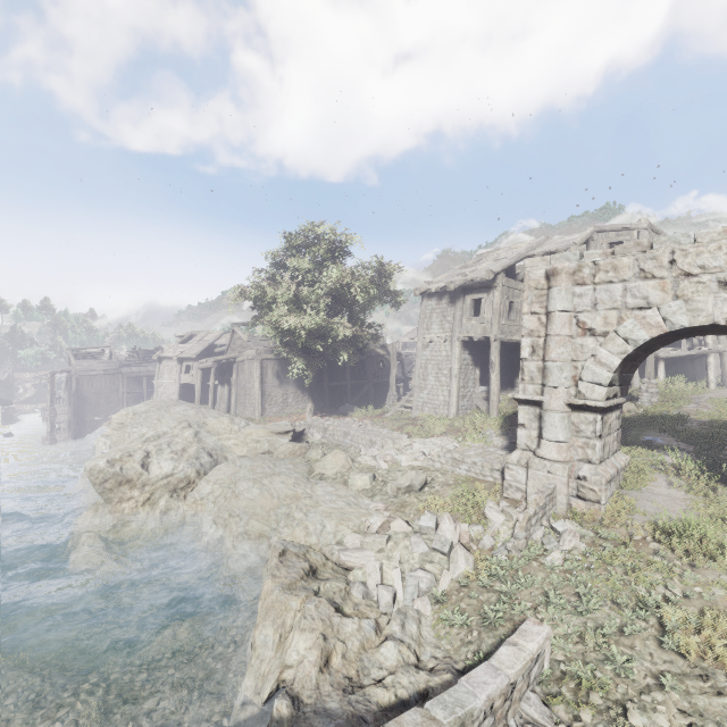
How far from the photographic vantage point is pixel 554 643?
5.67 meters

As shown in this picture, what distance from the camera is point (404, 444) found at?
1475 centimetres

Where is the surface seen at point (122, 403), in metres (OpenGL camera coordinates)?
(-33.12, -5.53, -49.88)

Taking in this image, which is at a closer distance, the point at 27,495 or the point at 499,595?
the point at 499,595

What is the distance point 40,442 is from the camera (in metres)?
33.2

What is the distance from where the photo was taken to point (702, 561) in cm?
653

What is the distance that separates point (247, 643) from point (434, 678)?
167 inches

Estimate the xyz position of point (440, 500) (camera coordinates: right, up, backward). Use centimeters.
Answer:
(211, -377, -1000)

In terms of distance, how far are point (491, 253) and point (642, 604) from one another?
21186 millimetres

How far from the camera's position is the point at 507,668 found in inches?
182

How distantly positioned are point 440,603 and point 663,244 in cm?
897

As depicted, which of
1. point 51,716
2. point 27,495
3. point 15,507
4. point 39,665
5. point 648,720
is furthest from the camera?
point 27,495

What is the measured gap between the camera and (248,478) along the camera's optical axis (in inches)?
501

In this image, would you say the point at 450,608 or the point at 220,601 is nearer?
the point at 450,608

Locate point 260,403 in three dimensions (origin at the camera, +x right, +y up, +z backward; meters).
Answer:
(-8.29, -3.25, -29.30)

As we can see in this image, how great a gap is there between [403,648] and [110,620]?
339 inches

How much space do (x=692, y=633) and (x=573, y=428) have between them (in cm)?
433

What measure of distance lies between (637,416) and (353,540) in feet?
43.3

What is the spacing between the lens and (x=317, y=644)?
5379mm

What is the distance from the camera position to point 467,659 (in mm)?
5977

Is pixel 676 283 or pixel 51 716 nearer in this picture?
pixel 51 716

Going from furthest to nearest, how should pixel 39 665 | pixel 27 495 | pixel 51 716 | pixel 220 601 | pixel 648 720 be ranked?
pixel 27 495
pixel 220 601
pixel 39 665
pixel 51 716
pixel 648 720

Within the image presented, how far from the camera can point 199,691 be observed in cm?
652
